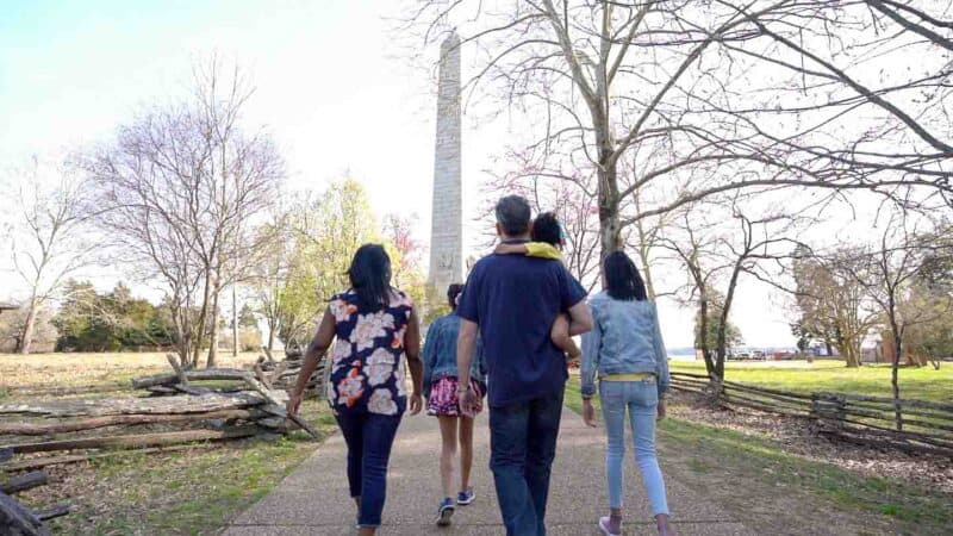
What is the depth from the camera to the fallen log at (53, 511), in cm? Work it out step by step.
Edge pixels: (36, 517), (72, 506)
True size across the line of sight ~ 24.5 cm
Apparent size = sqrt((72 - 36)**2 + (517 - 506)**2) = 38 px
Focal length ~ 580 px
Distance from the camera = focal length * true size / apparent size = 580 * 24.5 / 38 = 373.9 cm
